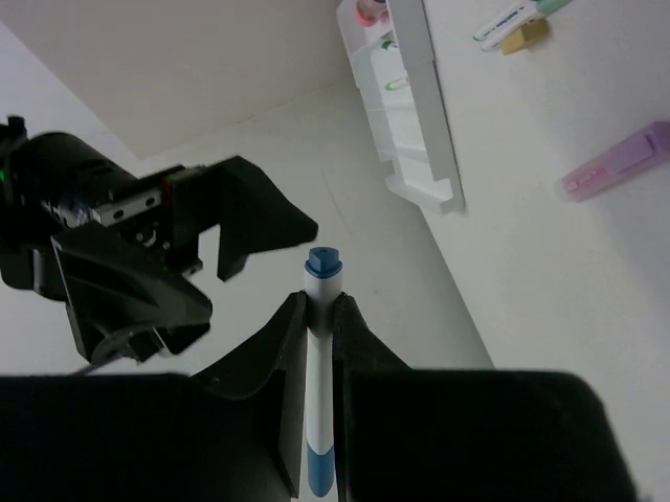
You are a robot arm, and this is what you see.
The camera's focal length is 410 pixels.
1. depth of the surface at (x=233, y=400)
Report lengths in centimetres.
4.3 centimetres
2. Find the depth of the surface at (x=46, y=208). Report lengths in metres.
0.272 metres
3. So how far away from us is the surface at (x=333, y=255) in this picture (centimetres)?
13.9 centimetres
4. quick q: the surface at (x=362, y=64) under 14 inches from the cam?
No
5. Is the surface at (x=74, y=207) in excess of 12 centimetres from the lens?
Yes
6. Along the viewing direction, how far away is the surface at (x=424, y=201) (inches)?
26.9 inches
